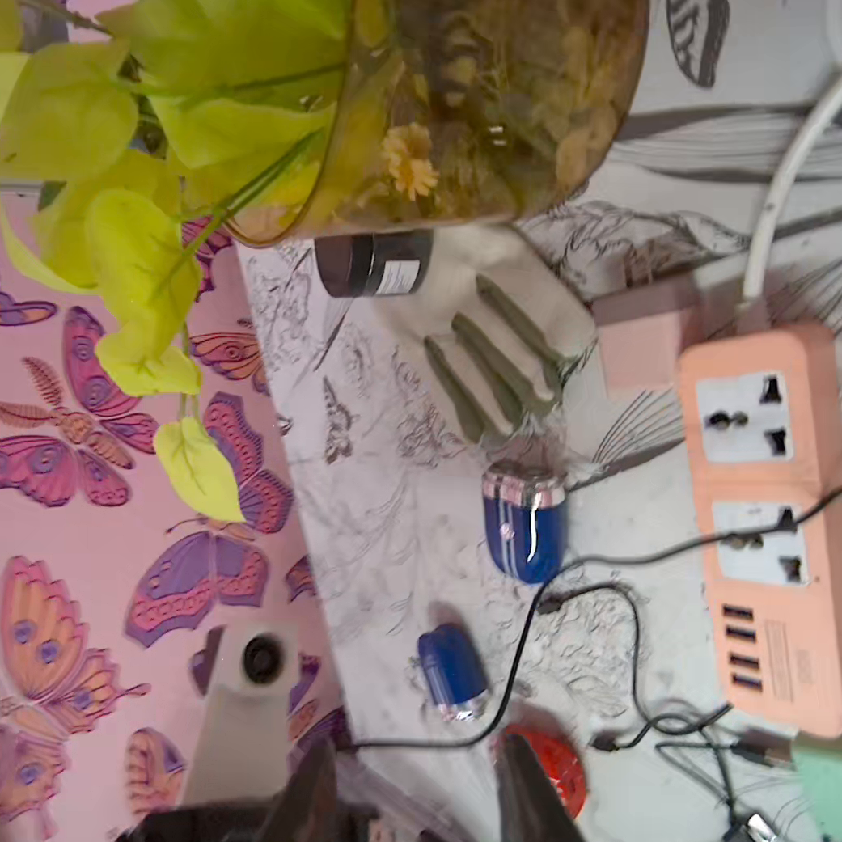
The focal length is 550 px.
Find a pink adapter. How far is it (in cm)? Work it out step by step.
Location: (642, 345)
Opposite edges: (641, 286), (665, 389)
Size in pixels = sqrt((665 - 641)^2 + (389 - 286)^2) = 106 px
Actual size ≈ 4.6 cm
Depth = focal length * actual size / size in pixels = 550 * 4.6 / 106 = 23.9 cm
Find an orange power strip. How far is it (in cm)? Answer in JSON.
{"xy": [759, 522], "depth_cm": 22.7}
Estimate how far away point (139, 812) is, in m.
0.64
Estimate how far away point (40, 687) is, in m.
0.59
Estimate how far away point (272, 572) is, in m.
0.75
